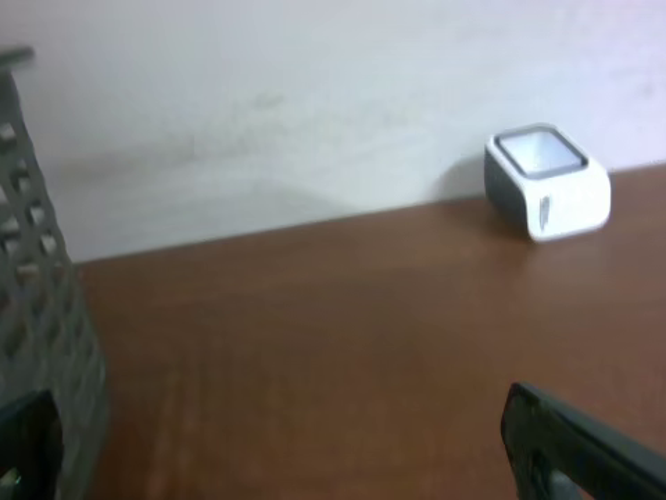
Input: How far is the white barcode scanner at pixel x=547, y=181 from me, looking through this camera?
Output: 0.461 m.
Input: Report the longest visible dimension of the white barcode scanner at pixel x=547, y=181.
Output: That's around 0.148 m.
